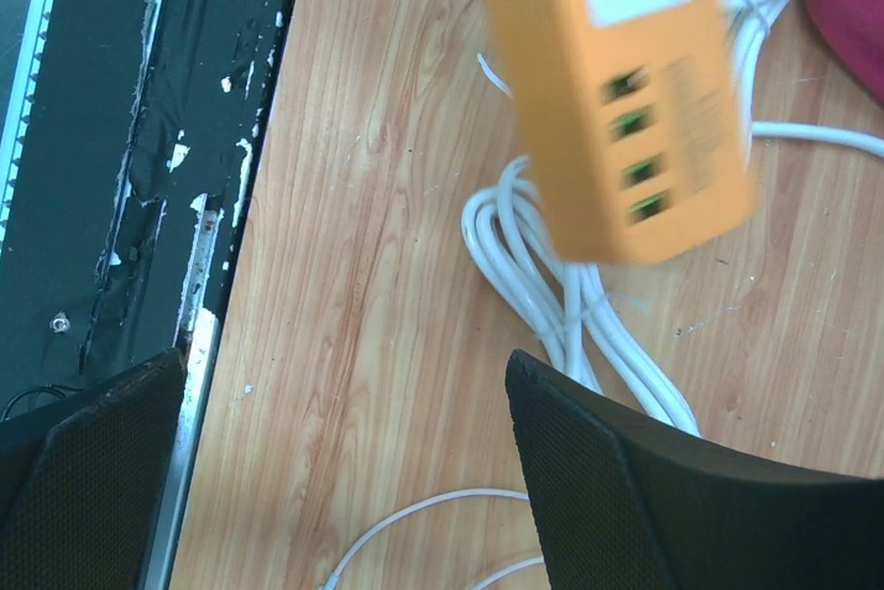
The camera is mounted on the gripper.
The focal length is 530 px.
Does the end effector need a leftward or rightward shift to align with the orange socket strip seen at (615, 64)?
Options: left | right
right
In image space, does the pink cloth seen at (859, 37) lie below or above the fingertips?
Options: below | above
above
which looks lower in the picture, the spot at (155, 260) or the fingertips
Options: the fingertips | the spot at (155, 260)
the fingertips
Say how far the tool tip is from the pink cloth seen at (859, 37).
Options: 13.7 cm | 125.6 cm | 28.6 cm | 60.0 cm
28.6 cm
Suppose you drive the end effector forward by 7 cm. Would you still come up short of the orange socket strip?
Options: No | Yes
No
